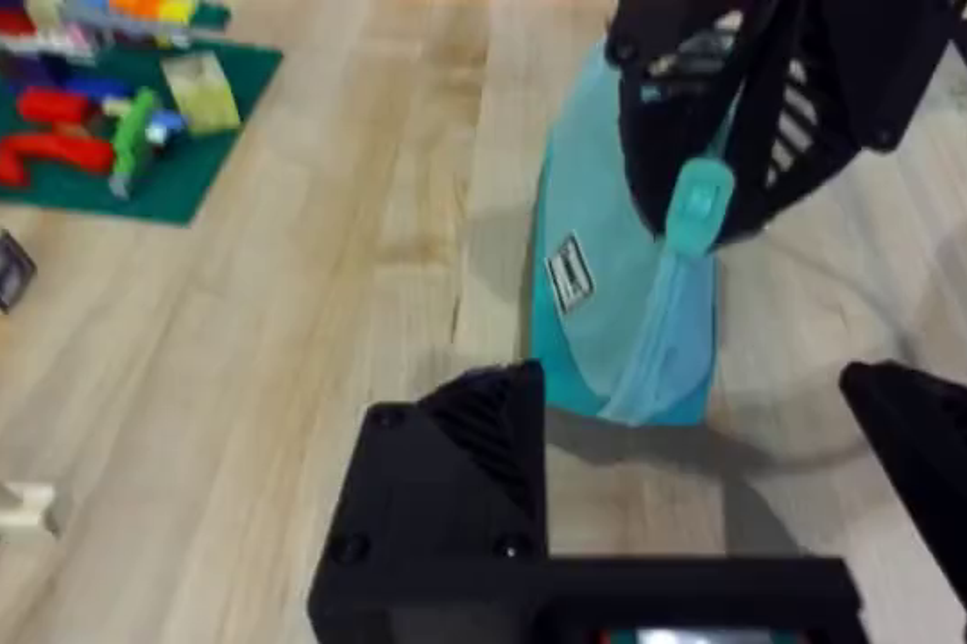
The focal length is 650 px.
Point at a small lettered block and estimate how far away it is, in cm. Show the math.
Position in the image: (6, 262)
Edge pixels: (8, 233), (8, 310)
Size in the image = 310 − 233 = 77 px
Real size ≈ 3.6 cm
Distance = focal length × real size / size in the image = 650 × 3.6 / 77 = 30.4 cm
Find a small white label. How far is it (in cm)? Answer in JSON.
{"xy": [575, 276], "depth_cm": 26.3}
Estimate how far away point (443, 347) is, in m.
0.321
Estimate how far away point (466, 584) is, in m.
0.095
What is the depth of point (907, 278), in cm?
37.9
